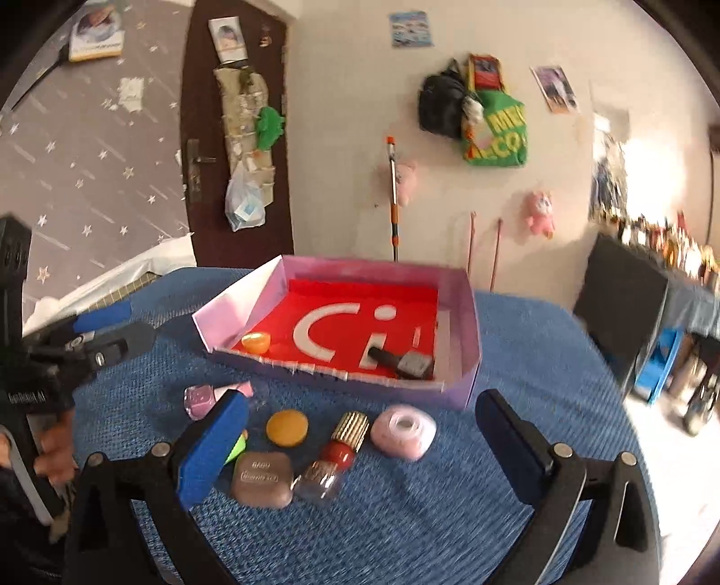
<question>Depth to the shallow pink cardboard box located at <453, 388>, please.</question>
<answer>approx. 229mm</answer>
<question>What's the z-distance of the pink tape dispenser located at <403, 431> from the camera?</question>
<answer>approx. 207mm</answer>
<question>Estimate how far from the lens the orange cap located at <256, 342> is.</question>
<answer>approx. 323mm</answer>
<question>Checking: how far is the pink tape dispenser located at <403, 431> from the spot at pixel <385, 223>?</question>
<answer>approx. 1388mm</answer>
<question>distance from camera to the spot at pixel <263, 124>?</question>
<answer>approx. 1012mm</answer>
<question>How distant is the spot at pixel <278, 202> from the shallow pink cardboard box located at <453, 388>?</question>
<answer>approx. 1500mm</answer>
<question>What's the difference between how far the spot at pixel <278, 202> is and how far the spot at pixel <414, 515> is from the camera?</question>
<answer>approx. 1279mm</answer>
